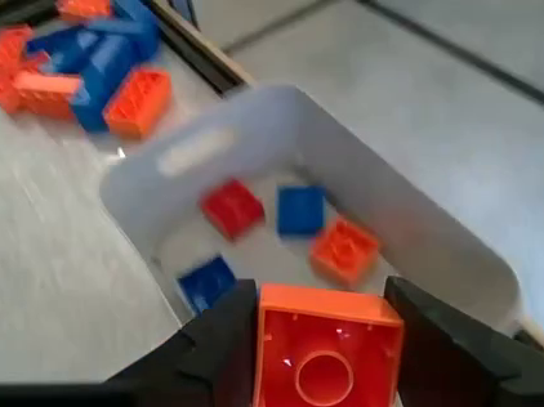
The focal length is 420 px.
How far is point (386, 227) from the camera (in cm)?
25.2
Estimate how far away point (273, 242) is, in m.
0.290
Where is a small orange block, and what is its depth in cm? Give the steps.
Position in the image: (47, 90)
Opposite edges: (43, 115), (47, 75)
Apparent size = √((47 − 43)² + (115 − 75)²) = 40 px
True size ≈ 3.6 cm
Depth = focal length × true size ÷ apparent size = 420 × 3.6 ÷ 40 = 37.8 cm
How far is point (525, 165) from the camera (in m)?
1.294
